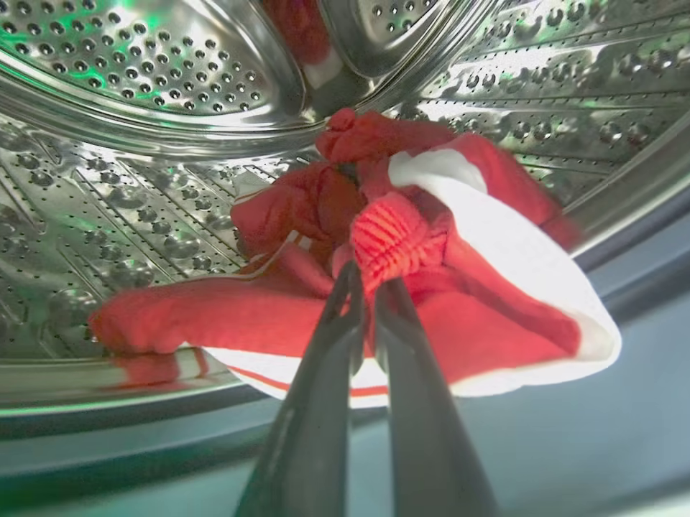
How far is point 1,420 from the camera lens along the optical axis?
0.12 metres

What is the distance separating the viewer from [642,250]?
0.425 ft

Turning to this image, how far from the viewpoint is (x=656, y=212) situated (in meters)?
0.13

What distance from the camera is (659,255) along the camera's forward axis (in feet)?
0.41

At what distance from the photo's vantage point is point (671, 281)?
124 millimetres

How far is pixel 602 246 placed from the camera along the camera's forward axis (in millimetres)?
137

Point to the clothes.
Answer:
(493,286)

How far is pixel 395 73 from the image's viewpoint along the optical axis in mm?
375

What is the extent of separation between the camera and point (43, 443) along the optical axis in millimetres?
121
